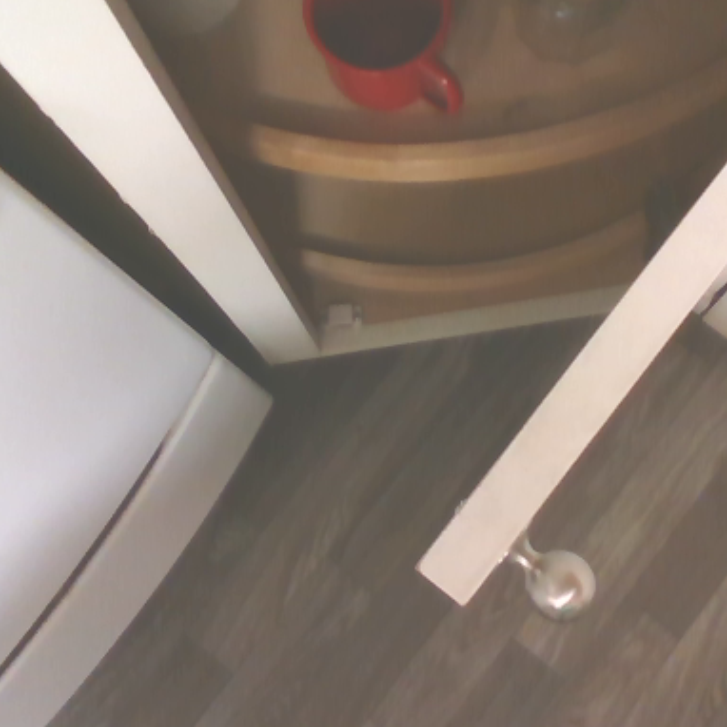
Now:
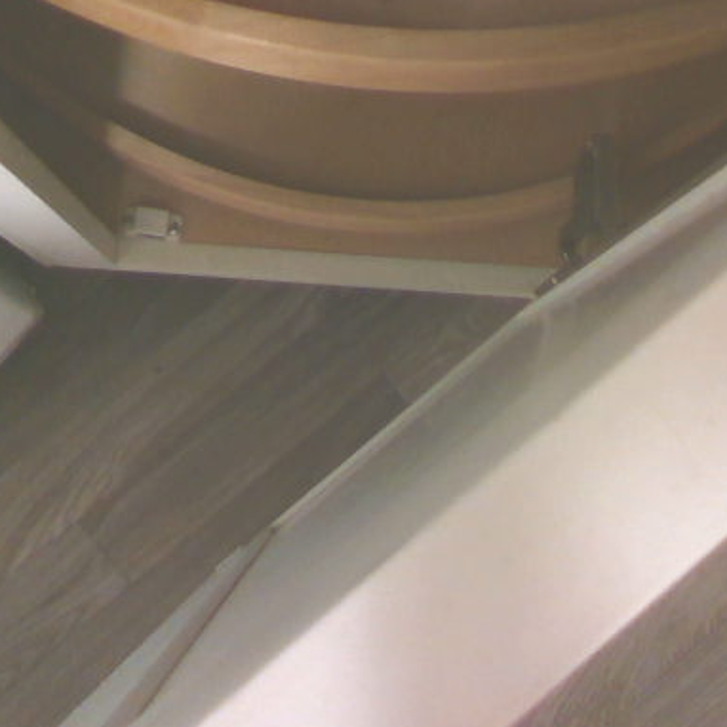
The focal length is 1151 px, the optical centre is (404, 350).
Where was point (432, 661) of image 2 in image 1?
[662, 308]
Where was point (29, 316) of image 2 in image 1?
[269, 404]
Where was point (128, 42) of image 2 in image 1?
[301, 191]
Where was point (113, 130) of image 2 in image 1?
[307, 254]
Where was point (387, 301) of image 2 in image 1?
[520, 338]
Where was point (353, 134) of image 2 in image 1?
[473, 216]
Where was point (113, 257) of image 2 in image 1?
[319, 346]
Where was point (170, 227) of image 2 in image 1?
[354, 315]
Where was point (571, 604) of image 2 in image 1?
[699, 284]
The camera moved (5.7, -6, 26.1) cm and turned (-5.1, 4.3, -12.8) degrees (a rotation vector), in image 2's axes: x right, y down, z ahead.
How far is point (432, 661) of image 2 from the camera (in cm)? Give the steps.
Same point in image 1: (662, 308)
Lens distortion: small
Without the rotation = (662, 308) rotated by (5.1, -4.3, 12.8) degrees = (589, 255)
Parallax in y = 255 - 661 = -406 px
Pixels from centre = 255 - 350 = -95 px
Depth = (focal length * move down - pixels from centre * move ahead) / parallax = (1151 * (-6) - (-95) * 26.1) / (-406) = (-6906 - (-2479.5)) / (-406) = -4426.5 / (-406) = 10.9 cm
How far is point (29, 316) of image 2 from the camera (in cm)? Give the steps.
Same point in image 1: (269, 404)
Lens distortion: small
Without the rotation = (269, 404) rotated by (5.1, -4.3, 12.8) degrees = (184, 261)
Parallax in x = 184 - 29 = 155 px
Pixels from centre = 184 - 404 = -220 px
Depth = (focal length * move right - pixels from centre * move ahead) / parallax = (1151 * 5.7 - (-220) * 26.1) / 155 = (6560.7 - (-5742)) / 155 = 12302.7 / 155 = 79.4 cm
